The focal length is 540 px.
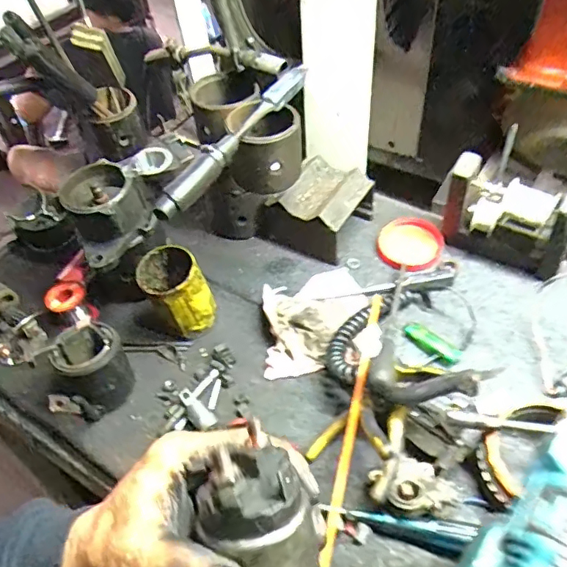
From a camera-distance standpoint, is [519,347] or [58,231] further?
[58,231]

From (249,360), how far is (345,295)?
0.152 meters

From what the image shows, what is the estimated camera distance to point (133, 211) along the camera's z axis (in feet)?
2.027

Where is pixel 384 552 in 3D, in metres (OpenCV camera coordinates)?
(0.100, 0.266, 0.528)

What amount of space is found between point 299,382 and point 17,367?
0.352 meters

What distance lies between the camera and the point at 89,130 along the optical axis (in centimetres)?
168.7

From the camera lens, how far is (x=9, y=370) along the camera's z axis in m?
0.676

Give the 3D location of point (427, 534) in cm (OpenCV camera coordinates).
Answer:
(14.1, 24.6, 52.3)

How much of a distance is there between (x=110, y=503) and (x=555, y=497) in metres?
0.220

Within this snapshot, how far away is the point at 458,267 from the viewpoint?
736mm

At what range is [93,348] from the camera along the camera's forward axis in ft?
2.068

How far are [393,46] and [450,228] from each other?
49.0cm

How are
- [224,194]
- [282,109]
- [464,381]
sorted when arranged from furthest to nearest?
[224,194]
[282,109]
[464,381]

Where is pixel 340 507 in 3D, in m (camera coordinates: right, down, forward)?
(0.058, 0.226, 0.541)

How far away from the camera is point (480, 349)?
652mm

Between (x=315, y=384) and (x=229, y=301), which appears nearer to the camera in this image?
(x=315, y=384)

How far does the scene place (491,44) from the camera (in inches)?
42.84

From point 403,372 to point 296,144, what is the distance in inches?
11.06

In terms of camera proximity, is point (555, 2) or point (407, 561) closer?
point (407, 561)

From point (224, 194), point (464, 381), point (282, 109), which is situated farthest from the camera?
point (224, 194)

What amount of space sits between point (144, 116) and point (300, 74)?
0.357 m

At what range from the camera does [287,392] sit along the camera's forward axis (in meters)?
0.652

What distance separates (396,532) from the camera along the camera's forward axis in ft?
1.739
